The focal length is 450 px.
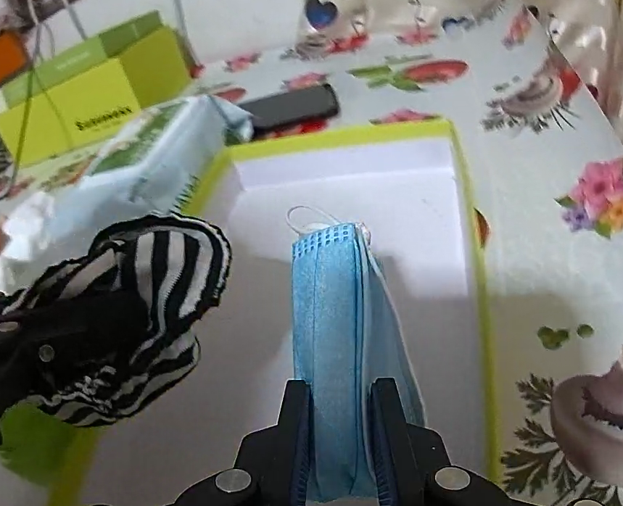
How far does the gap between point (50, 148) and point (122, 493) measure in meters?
0.544

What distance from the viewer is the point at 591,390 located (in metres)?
0.143

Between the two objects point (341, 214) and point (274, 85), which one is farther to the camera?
point (274, 85)

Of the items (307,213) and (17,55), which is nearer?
(307,213)

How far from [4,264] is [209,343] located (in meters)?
0.171

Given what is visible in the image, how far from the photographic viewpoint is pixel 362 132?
0.889 ft

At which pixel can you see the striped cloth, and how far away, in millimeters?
(149, 279), 129 millimeters

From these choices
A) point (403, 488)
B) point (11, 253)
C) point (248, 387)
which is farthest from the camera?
point (11, 253)

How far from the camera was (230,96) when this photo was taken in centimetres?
49.7

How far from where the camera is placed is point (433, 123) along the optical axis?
257mm

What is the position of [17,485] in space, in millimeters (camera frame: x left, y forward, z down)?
(159, 174, 119)

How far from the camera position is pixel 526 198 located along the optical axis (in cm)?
23.4

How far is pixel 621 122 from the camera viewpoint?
17.46 inches

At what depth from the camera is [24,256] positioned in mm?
289

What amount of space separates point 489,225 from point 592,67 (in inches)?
16.47

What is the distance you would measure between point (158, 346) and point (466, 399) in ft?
0.371

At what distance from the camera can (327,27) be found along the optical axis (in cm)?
53.2

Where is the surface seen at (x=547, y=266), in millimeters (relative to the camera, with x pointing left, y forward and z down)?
(-114, 194, 5)

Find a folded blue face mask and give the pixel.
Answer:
(331,308)
